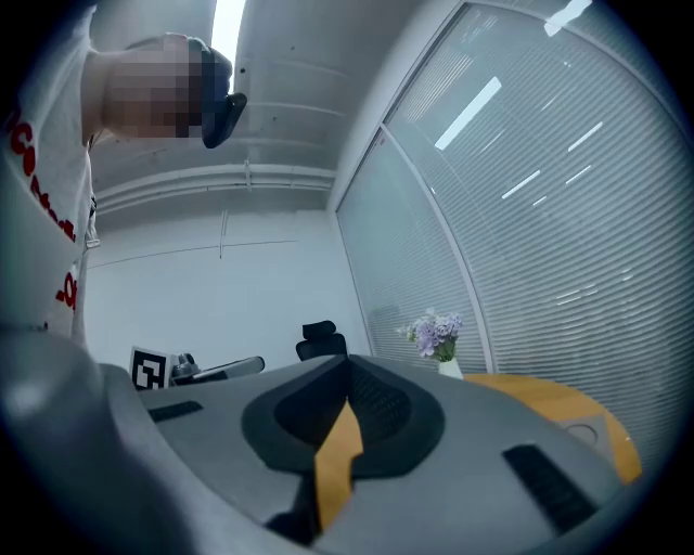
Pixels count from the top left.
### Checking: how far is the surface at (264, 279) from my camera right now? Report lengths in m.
Depth: 1.616 meters.

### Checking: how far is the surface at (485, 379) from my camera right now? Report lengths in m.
Depth: 0.476 meters.

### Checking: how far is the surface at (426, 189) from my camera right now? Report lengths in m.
Depth: 0.771 meters.

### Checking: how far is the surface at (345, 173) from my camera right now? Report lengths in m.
Depth: 1.576 meters.

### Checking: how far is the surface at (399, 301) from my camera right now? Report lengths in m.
Depth: 1.101 meters.

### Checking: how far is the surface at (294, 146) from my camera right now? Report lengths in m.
Depth: 1.851 meters.

